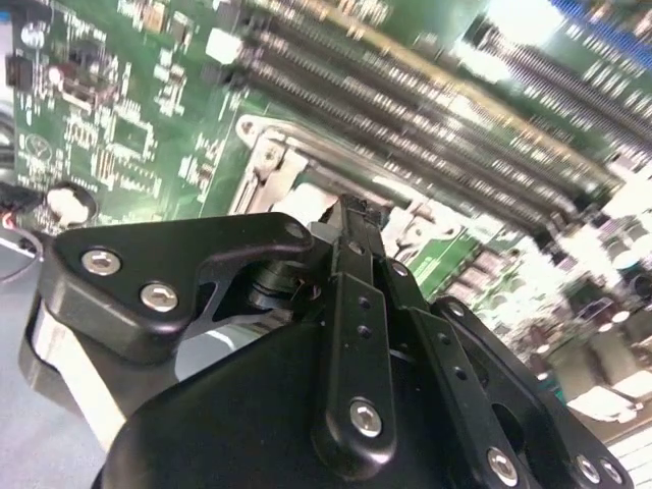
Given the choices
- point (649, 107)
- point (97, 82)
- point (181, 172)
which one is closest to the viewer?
point (649, 107)

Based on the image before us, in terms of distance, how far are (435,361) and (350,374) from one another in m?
0.023

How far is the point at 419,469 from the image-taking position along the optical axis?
0.216 ft

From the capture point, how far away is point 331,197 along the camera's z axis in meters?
0.172

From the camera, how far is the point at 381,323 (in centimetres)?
8.8

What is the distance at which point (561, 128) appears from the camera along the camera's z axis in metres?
0.144

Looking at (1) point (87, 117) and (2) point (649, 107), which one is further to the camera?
(1) point (87, 117)

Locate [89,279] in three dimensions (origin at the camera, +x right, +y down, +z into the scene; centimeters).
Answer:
(-3.8, 0.6, 6.5)

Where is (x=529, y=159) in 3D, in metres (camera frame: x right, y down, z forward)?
(0.077, -0.031, 0.151)

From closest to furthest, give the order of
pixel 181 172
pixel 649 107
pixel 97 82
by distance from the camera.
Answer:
pixel 649 107, pixel 97 82, pixel 181 172

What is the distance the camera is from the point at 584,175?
5.93 inches

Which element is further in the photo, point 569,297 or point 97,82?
point 569,297

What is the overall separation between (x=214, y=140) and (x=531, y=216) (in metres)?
0.134

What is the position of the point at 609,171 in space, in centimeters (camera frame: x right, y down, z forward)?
(10.7, -2.7, 14.9)

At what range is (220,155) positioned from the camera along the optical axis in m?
0.172

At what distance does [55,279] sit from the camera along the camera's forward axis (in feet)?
0.213

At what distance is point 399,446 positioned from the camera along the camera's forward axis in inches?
2.68

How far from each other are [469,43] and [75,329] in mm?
138

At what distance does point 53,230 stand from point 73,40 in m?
0.105

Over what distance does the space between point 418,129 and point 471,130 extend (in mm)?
19

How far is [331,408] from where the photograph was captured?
6.1cm

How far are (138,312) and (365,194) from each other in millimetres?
121

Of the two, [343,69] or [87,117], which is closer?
[343,69]
